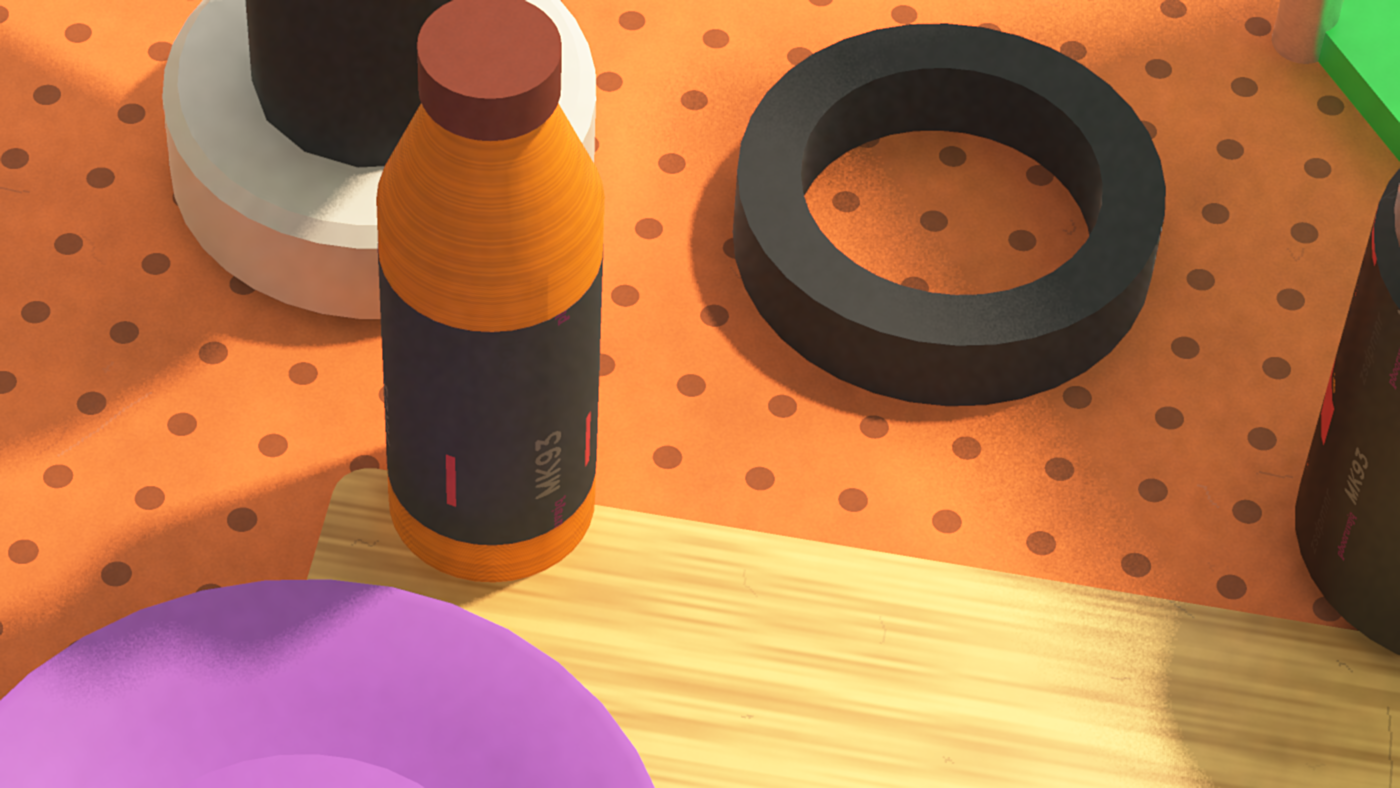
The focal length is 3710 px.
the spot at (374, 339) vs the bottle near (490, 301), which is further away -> spot at (374, 339)
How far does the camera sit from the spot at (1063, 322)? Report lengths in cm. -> 90.3
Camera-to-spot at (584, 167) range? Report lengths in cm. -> 79.7
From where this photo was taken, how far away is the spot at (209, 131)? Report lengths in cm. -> 91.6
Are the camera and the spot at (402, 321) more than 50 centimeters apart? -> yes
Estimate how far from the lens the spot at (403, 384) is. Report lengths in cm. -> 83.2
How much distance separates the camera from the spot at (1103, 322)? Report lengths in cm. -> 91.3
